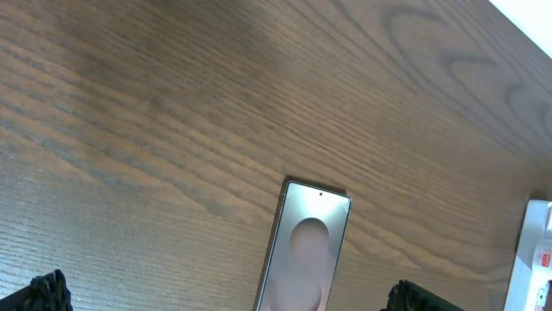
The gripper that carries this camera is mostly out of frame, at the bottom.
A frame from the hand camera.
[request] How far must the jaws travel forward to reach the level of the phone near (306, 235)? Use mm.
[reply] 186 mm
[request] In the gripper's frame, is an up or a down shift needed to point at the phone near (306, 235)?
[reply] down
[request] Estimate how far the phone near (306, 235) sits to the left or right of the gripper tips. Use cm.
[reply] 7.3 cm to the right
